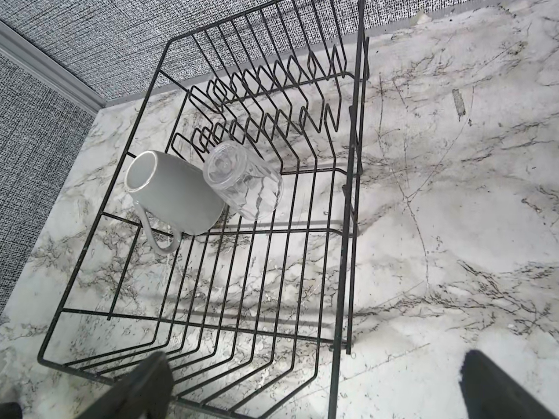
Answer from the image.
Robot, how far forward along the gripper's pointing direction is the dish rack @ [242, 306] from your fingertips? 21.9 centimetres.
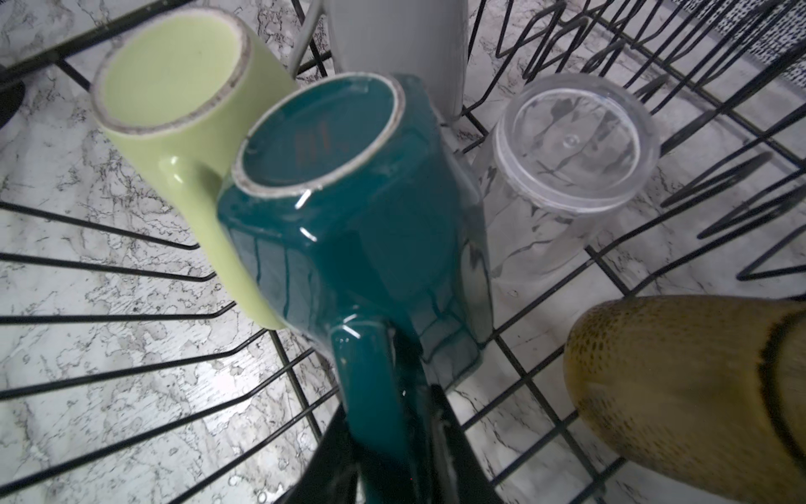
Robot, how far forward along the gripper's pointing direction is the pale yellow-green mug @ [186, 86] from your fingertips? 3.8 centimetres.
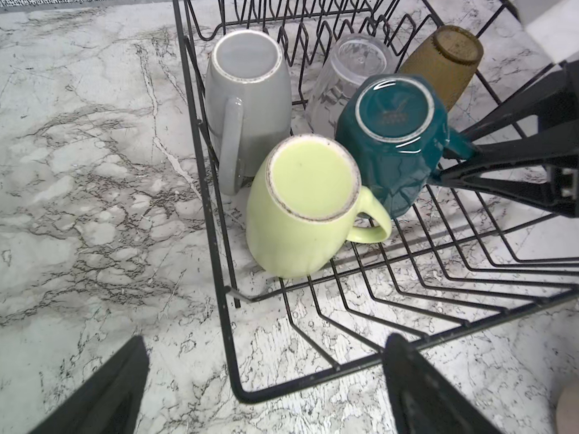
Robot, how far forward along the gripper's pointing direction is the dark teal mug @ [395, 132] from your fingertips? 11.5 centimetres.
